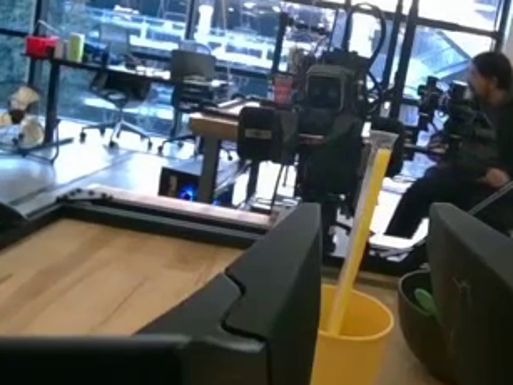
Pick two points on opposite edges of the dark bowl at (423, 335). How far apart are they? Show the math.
Real size ≈ 10.5 cm
Edges: (409, 274), (433, 375)
Size in the image = √((433 - 409)² + (375 - 274)²) = 104 px
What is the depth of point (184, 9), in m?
4.706
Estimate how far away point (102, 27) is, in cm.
471.6
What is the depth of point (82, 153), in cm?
436.3
